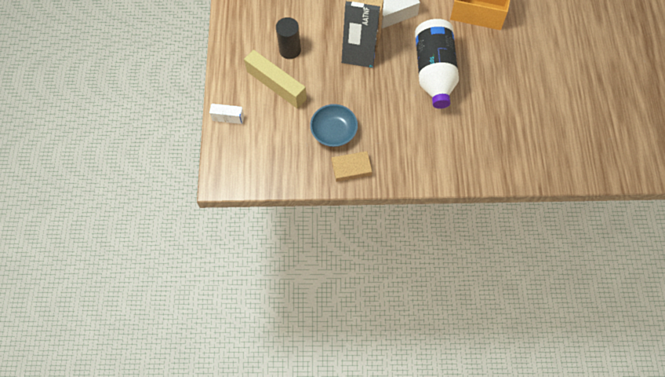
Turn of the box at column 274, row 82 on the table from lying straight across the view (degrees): 40 degrees
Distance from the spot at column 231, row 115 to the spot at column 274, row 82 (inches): 3.7 inches
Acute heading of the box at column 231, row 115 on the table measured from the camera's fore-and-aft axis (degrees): 81 degrees
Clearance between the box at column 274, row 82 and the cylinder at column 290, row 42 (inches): 1.5 inches
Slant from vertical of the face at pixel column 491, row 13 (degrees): 0 degrees
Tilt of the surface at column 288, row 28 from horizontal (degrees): 0 degrees
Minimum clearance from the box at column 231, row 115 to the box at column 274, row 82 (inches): 2.7 inches
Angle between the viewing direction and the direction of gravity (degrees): 23 degrees
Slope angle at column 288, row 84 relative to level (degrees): 1 degree
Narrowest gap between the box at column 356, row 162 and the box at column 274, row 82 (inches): 4.6 inches
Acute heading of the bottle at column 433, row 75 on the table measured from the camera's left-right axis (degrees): 89 degrees
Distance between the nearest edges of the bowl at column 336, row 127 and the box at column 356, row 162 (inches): 0.7 inches
